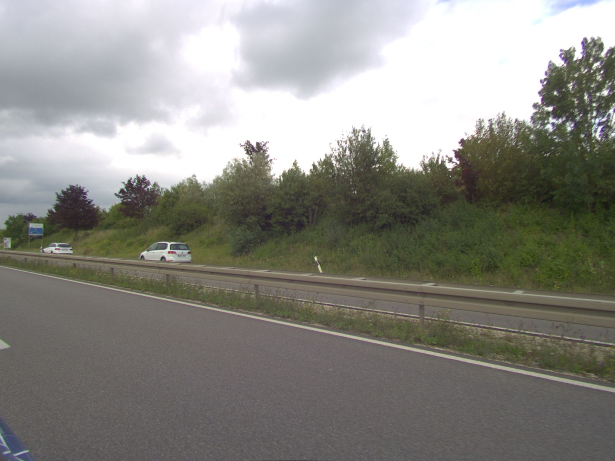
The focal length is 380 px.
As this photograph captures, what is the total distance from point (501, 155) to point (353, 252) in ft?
32.8

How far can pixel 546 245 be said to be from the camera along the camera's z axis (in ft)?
60.1

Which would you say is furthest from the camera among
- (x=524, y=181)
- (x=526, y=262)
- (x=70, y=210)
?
(x=70, y=210)

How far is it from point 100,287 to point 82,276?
15.7 feet

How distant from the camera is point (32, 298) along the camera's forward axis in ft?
31.1

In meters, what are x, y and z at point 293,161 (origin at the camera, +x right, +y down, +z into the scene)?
(-1.20, -5.86, 33.51)

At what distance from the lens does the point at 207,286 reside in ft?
40.8

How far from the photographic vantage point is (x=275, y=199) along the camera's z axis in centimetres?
2954

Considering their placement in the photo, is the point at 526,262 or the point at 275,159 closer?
the point at 526,262

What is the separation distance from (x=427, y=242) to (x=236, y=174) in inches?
684

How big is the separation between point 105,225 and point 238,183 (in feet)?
169

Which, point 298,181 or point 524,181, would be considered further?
point 298,181

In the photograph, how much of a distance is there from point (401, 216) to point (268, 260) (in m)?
9.76

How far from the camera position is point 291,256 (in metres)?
27.5

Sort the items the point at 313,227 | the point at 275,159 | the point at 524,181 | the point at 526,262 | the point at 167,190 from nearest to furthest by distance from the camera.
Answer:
the point at 526,262 → the point at 524,181 → the point at 313,227 → the point at 275,159 → the point at 167,190

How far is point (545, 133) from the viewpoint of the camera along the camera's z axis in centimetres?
1954

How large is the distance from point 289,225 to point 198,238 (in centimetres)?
1223

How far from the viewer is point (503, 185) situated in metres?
23.2

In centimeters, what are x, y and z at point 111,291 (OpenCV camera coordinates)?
(-566, 170, 1087)

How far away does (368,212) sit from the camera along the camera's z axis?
91.2 ft

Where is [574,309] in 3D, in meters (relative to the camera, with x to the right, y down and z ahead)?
(3.23, 0.93, 4.77)

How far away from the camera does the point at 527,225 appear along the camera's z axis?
20.4 meters
